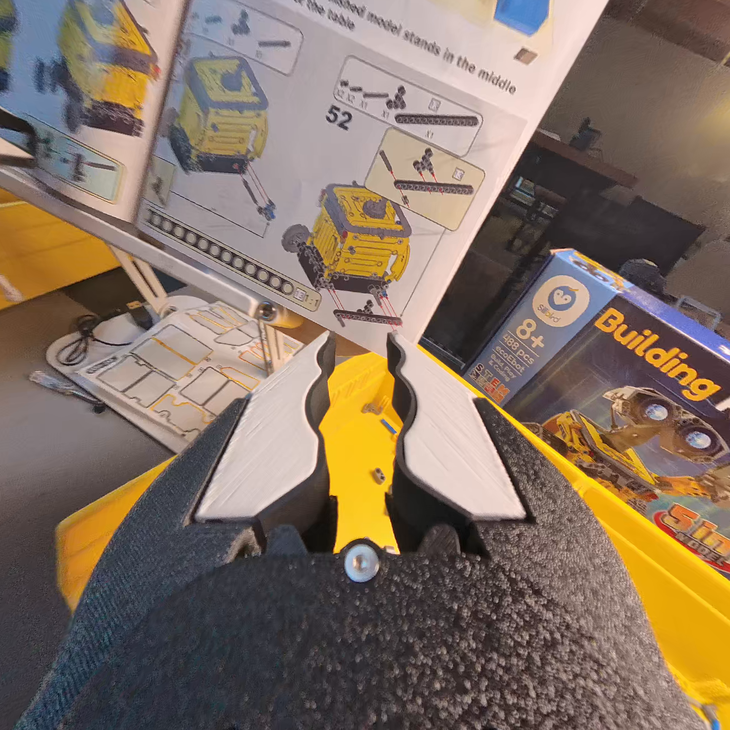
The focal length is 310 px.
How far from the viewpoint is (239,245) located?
0.584 feet

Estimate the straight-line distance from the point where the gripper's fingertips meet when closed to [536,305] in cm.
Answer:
22.4

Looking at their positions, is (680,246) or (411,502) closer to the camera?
(411,502)

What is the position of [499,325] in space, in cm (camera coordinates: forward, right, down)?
(33.2, 14.6, -4.3)

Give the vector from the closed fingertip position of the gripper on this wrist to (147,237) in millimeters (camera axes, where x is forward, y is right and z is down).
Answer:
(32, -131, -62)

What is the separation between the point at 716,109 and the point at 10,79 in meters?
3.94

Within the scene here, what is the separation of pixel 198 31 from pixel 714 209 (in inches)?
148.17

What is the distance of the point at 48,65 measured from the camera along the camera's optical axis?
0.15 m

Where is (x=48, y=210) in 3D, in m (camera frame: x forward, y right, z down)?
(0.184, -0.190, -0.093)

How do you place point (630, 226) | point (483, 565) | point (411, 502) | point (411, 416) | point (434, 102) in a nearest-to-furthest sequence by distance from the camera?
point (483, 565)
point (411, 502)
point (411, 416)
point (434, 102)
point (630, 226)

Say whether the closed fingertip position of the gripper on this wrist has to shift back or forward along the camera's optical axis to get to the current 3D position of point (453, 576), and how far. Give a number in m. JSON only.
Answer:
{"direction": "back", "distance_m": 0.103}

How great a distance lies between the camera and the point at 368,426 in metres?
0.35

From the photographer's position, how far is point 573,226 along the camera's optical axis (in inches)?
63.23

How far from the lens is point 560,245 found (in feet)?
5.29

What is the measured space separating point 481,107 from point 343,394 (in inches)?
8.66

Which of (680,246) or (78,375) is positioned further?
(680,246)

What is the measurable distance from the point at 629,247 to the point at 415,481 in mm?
2456

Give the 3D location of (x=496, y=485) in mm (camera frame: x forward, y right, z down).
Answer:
(69, 30, 27)

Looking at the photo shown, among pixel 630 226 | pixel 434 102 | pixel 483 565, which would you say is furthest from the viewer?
pixel 630 226

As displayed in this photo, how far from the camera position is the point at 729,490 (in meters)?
0.23

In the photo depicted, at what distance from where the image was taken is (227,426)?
0.274 feet

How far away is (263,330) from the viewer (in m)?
0.26

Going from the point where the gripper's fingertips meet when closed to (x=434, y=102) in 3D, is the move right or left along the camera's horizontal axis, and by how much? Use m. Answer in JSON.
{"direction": "right", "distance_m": 0.033}

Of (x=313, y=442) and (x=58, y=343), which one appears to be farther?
(x=58, y=343)

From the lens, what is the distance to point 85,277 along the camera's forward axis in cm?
36.3

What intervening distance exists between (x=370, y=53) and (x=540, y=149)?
1.34m

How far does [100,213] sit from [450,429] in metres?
0.23
